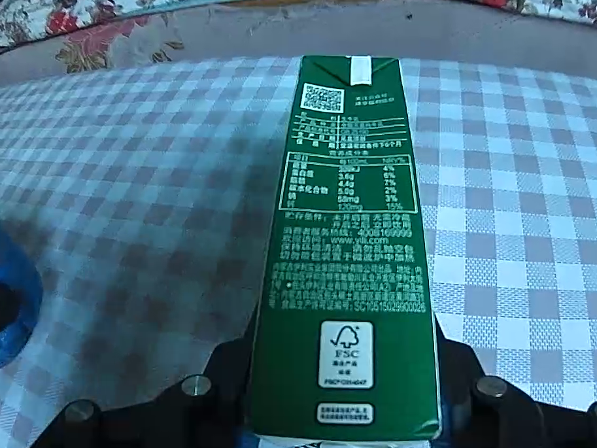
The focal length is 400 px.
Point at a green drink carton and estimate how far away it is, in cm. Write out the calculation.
Pixel: (346, 241)
Opposite edges: (267, 250), (426, 250)
Span in the image = 426 - 267 = 159 px
True span ≈ 3.6 cm
Distance = focal length * true span / span in the image = 400 * 3.6 / 159 = 9.1 cm
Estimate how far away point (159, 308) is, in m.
0.176
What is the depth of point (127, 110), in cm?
29.3
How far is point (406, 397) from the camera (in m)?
0.069
